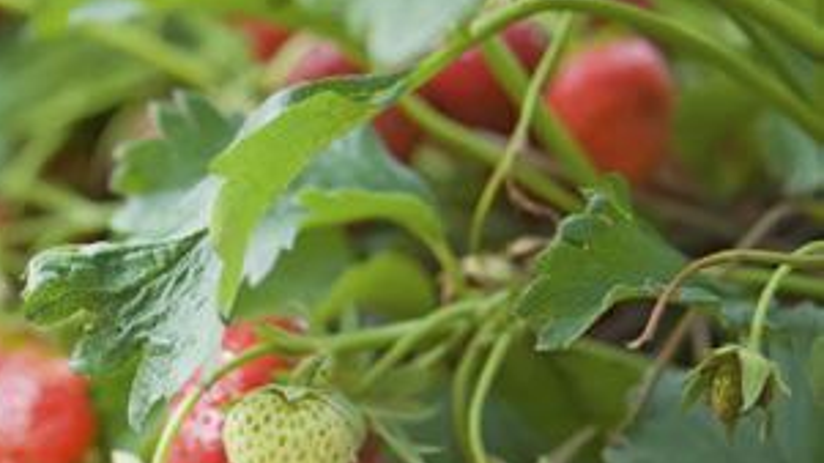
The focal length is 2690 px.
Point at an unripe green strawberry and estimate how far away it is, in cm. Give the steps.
Position in the image: (291, 442)
Edge pixels: (225, 442), (362, 439)
Apparent span = sqrt((362 - 225)^2 + (442 - 439)^2) = 137 px
True span: about 1.9 cm
Distance from the camera = focal length * true span / apparent span = 2690 * 1.9 / 137 = 37.3 cm
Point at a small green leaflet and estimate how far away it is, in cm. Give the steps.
Position in the image: (283, 157)
Edge pixels: (214, 245), (349, 78)
Apparent span = sqrt((349 - 214)^2 + (245 - 78)^2) = 215 px
True span: about 2.8 cm
Distance from the camera = focal length * true span / apparent span = 2690 * 2.8 / 215 = 35.0 cm
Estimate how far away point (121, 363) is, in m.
0.37
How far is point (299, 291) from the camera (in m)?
0.43
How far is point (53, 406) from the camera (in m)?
0.46
